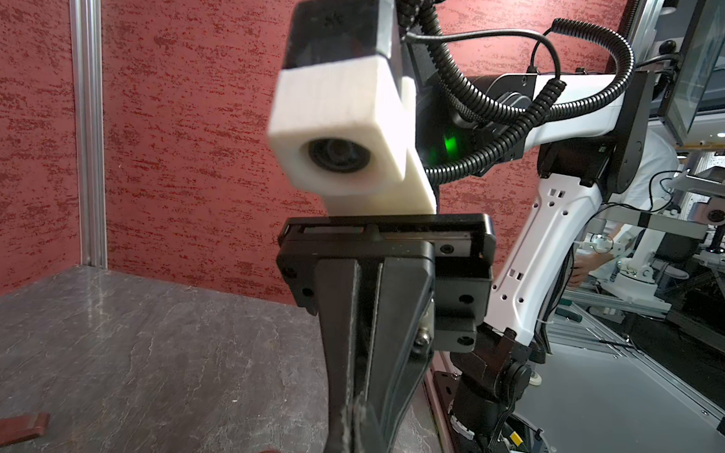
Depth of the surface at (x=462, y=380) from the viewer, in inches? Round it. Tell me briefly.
From the viewpoint of this photo, the surface at (x=462, y=380) is 16 inches away.
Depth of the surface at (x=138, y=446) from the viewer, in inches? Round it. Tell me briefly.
From the viewpoint of this photo, the surface at (x=138, y=446) is 12 inches away.
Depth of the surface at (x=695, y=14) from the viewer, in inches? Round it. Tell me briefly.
From the viewpoint of this photo, the surface at (x=695, y=14) is 19 inches away.
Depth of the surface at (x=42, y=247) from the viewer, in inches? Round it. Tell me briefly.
From the viewpoint of this photo, the surface at (x=42, y=247) is 23 inches away.
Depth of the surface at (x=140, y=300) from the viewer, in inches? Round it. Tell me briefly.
From the viewpoint of this photo, the surface at (x=140, y=300) is 22 inches away.
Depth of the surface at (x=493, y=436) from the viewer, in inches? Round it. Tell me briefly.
From the viewpoint of this photo, the surface at (x=493, y=436) is 16 inches away.
